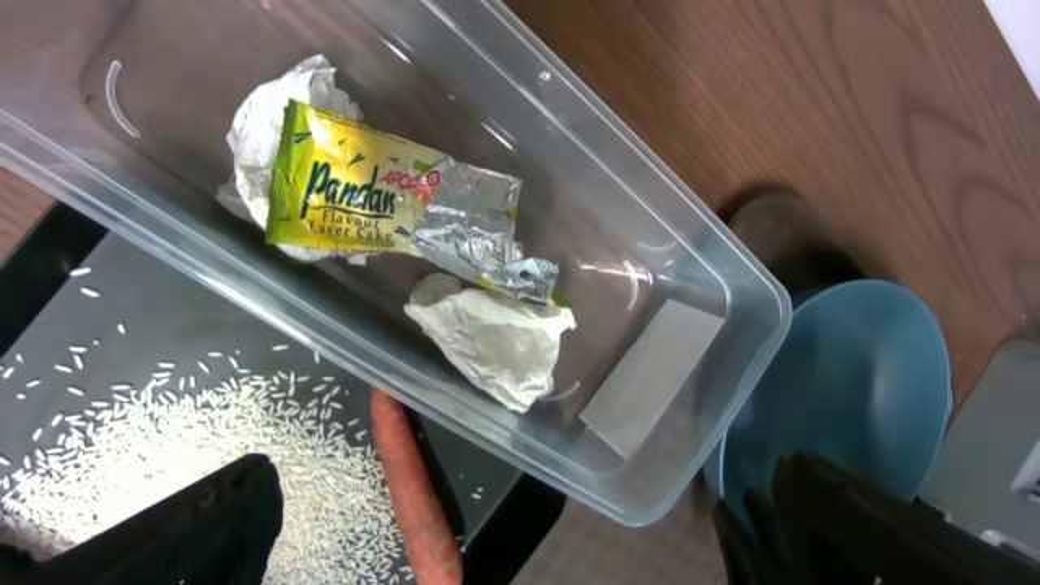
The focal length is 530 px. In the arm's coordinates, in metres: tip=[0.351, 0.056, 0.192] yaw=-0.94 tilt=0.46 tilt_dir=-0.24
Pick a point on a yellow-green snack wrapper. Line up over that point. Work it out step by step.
Yellow-green snack wrapper: at (355, 177)
Where the gripper would land: (388, 299)
Gap right in the picture ~ -0.016 m
Gap up in the picture ~ 0.060 m
Picture right, in the arm's axes = (cos(yaw), sin(yaw)) = (cos(-0.94), sin(-0.94)) = (0.590, -0.808)
Picture up, in the arm's axes = (-sin(yaw), cos(yaw)) = (0.808, 0.590)
Move = gap right * picture right + gap up * picture up = -0.016 * (0.590, -0.808) + 0.060 * (0.808, 0.590) = (0.039, 0.048) m
New position = tip + move = (0.351, 0.056) + (0.039, 0.048) = (0.390, 0.104) m
Length of the move = sqrt(0.039**2 + 0.048**2) = 0.062 m
Lined up to begin with (within 0.02 m)? 0.062 >= 0.02, so no
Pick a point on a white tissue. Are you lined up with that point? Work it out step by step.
White tissue: at (496, 333)
Where the gripper would land: (388, 299)
Gap right in the picture ~ 0.048 m
Gap up in the picture ~ -0.014 m
Picture right, in the arm's axes = (cos(yaw), sin(yaw)) = (cos(-0.94), sin(-0.94)) = (0.590, -0.808)
Picture up, in the arm's axes = (-sin(yaw), cos(yaw)) = (0.808, 0.590)
Move = gap right * picture right + gap up * picture up = 0.048 * (0.590, -0.808) + (-0.014) * (0.808, 0.590) = (0.017, -0.047) m
New position = tip + move = (0.351, 0.056) + (0.017, -0.047) = (0.368, 0.009) m
Length of the move = sqrt(0.017**2 + (-0.047)**2) = 0.050 m
Lined up (within 0.02 m)? 0.050 >= 0.02, so no
